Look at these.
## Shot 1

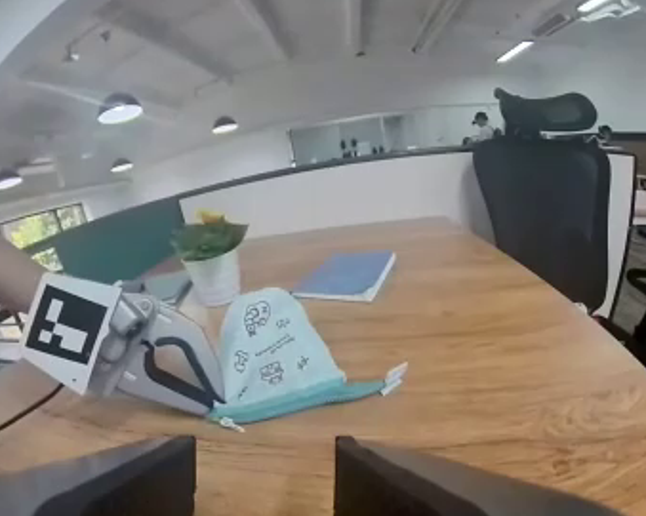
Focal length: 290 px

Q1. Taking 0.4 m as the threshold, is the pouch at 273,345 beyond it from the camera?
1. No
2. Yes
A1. 1

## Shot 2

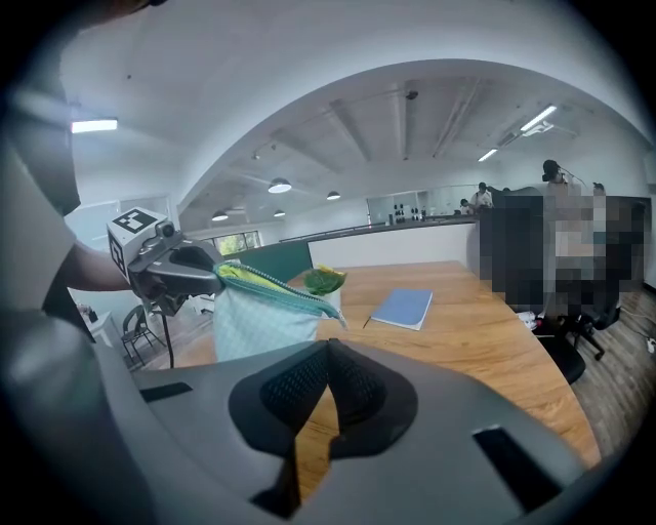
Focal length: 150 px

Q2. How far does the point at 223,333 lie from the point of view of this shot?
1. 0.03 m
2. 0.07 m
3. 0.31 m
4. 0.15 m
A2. 4

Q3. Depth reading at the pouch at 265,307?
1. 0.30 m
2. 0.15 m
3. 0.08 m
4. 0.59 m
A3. 2

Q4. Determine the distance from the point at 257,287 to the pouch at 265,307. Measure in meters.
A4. 0.02 m.

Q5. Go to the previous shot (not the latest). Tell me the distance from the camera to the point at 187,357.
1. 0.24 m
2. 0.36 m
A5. 1

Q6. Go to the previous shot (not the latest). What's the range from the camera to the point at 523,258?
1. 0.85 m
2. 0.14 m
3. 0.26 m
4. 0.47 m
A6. 1

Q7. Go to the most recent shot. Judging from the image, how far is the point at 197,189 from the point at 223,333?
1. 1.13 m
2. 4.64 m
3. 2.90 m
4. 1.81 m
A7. 3

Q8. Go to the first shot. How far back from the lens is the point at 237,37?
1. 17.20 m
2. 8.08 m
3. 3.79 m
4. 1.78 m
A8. 3

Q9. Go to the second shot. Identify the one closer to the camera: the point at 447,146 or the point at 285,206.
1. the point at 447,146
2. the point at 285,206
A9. 1

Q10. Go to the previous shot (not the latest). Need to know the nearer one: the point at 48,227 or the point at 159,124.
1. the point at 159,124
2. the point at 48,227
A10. 2

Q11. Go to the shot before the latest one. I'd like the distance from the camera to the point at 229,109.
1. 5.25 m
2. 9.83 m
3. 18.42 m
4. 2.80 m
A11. 1

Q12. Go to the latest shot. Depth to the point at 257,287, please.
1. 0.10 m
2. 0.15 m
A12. 2

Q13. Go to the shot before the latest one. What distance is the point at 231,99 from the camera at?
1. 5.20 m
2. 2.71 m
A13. 1

